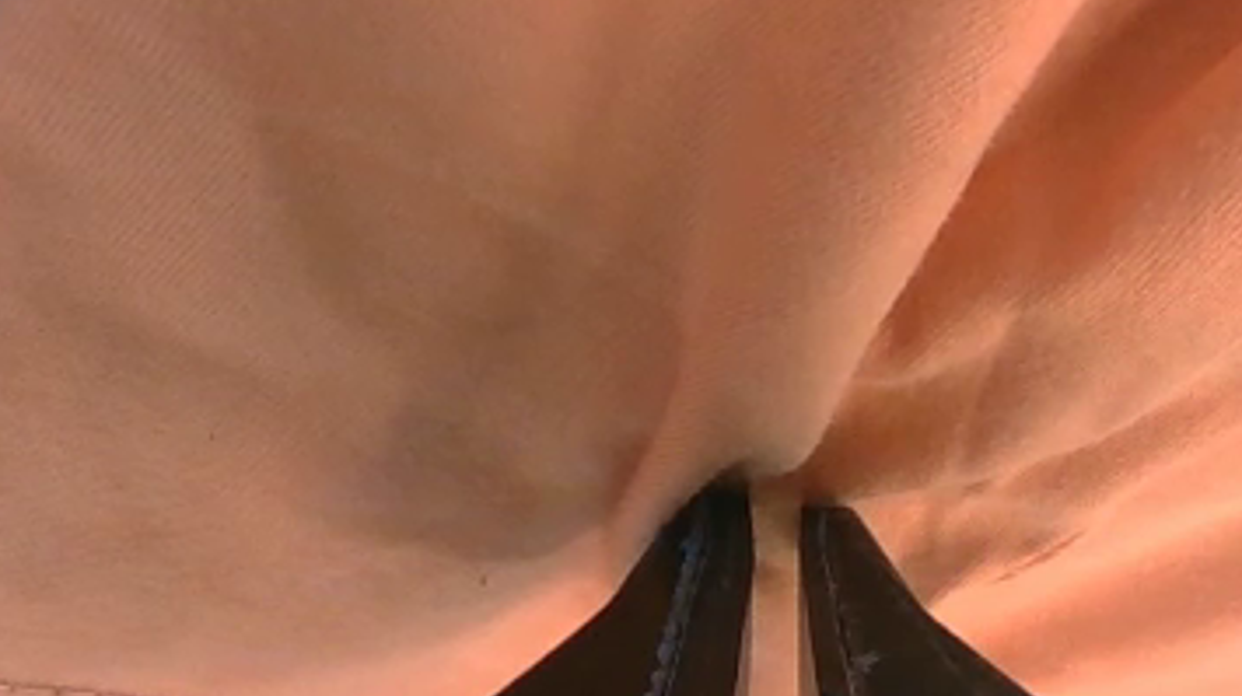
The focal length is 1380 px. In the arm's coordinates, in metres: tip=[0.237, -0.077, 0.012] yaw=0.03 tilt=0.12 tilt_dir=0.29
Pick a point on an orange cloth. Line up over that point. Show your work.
Orange cloth: pixel (1180, 61)
Spot straight below the gripper: (766, 518)
Gap right in the image ≈ 0.035 m
Gap up in the image ≈ 0.056 m
Image right, in the arm's axes = (cos(yaw), sin(yaw)) = (cos(0.03), sin(0.03)) = (1.000, 0.030)
Image up, in the arm's axes = (-sin(yaw), cos(yaw)) = (-0.030, 1.000)
Move = gap right · image right + gap up · image up = 0.035 · (1.000, 0.030) + 0.056 · (-0.030, 1.000) = (0.033, 0.057) m
New position = tip + move = (0.237, -0.077) + (0.033, 0.057) = (0.270, -0.020) m
Distance to move = √(0.033² + 0.057²) = 0.066 m
Lined up before moving (within 0.02 m)? 0.066 ≥ 0.02, so no
